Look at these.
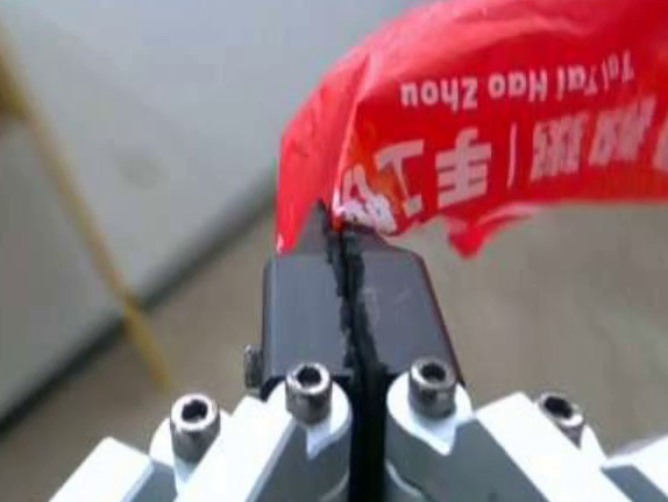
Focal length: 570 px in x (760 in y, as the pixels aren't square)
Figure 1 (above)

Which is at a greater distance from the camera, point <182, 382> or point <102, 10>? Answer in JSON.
{"estimate": "point <102, 10>"}
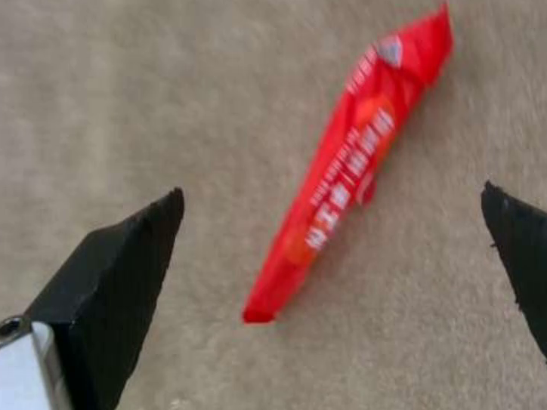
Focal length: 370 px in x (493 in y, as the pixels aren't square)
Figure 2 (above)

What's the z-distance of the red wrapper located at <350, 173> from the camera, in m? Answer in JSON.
{"estimate_m": 0.26}
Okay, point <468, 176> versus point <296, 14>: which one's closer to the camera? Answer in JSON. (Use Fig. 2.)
{"estimate": "point <468, 176>"}
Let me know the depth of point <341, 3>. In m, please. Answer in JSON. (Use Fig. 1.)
{"estimate_m": 1.80}
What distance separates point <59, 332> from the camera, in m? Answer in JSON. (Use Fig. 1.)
{"estimate_m": 1.52}
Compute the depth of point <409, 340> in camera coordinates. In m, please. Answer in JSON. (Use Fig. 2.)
{"estimate_m": 0.26}
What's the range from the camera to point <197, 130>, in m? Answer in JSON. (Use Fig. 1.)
{"estimate_m": 1.63}
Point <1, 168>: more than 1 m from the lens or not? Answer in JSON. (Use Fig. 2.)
{"estimate": false}
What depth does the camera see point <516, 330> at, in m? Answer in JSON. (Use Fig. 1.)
{"estimate_m": 0.85}
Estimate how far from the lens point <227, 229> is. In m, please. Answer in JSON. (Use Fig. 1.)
{"estimate_m": 1.64}
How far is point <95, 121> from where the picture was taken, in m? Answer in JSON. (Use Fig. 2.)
{"estimate_m": 0.42}
